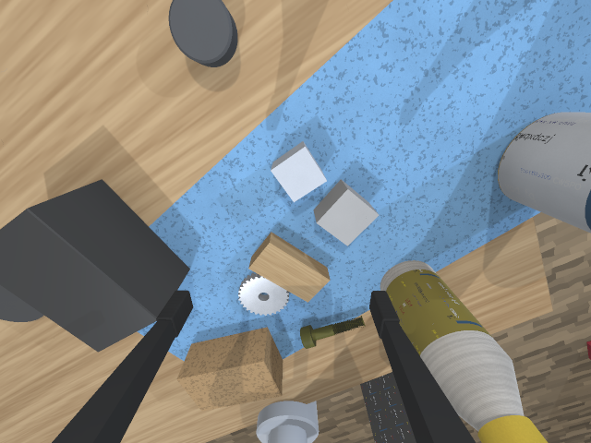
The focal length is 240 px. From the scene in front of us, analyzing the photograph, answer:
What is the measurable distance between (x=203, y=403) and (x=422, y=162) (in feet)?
1.097

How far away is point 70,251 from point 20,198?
4.48 inches

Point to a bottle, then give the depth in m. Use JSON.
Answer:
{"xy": [459, 354], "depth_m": 0.159}

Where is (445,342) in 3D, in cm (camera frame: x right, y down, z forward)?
(10.3, 8.4, 16.8)

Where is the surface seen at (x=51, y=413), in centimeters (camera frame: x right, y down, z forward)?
(-34.9, 27.4, 34.9)

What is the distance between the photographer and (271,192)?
0.702ft

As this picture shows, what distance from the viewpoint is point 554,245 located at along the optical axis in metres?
1.163

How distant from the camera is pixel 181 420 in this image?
1.194 feet

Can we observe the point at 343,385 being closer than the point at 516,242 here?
No

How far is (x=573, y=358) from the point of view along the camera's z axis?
1524mm

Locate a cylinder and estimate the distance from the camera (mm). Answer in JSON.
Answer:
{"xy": [203, 30], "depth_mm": 148}

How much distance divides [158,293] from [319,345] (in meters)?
0.197

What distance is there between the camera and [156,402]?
34.4cm

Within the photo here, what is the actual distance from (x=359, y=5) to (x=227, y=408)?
477 millimetres

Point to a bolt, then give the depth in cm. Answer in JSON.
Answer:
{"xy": [329, 330], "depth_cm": 26.7}

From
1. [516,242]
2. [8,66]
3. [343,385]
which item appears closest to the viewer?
[8,66]

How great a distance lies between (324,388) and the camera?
0.337 meters

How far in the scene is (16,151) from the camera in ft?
0.643

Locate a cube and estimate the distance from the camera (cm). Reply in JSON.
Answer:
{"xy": [297, 172], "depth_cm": 17.7}

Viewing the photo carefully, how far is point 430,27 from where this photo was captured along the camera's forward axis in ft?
0.544

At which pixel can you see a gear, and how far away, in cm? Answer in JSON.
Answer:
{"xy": [260, 300], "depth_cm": 25.5}

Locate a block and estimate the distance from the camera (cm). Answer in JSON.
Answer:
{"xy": [344, 213], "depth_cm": 19.3}

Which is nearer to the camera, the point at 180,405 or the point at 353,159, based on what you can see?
the point at 353,159
